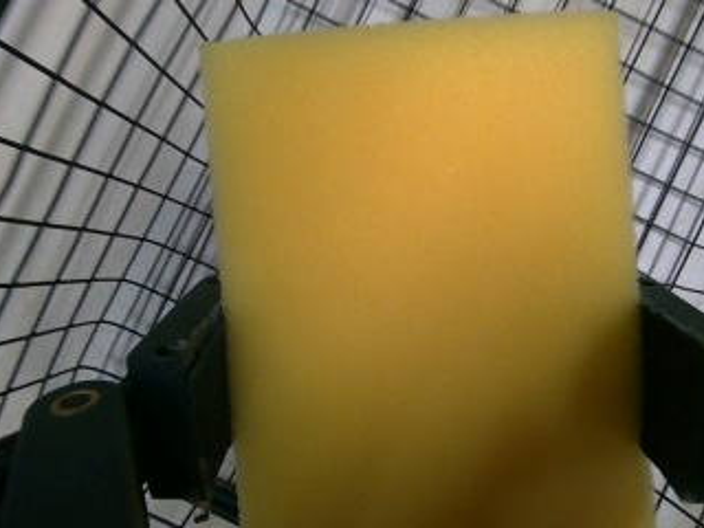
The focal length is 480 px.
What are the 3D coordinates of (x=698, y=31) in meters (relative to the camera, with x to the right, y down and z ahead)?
(0.102, -0.068, 0.133)

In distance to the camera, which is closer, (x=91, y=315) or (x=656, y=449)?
(x=656, y=449)

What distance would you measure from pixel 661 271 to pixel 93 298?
0.163 meters

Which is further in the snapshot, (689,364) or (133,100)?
(133,100)

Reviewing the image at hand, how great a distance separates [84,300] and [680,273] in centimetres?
16.7

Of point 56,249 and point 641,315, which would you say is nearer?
point 641,315

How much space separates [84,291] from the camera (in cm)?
13.0

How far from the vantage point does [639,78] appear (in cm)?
13.4

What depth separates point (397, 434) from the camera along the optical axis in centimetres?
7.5

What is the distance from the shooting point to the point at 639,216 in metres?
0.133

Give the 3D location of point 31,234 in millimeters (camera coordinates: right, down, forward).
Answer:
(-92, -9, 142)

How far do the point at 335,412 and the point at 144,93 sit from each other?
0.112m

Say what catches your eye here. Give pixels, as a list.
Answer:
- blurred yellow foam sponge block [421,273]
- black wire mesh basket [56,221]

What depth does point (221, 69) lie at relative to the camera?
0.242 ft

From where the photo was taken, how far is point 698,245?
0.132 m

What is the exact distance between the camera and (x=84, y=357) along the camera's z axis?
0.140m

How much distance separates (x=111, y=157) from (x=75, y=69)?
2.8cm

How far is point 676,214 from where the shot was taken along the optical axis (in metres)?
0.133
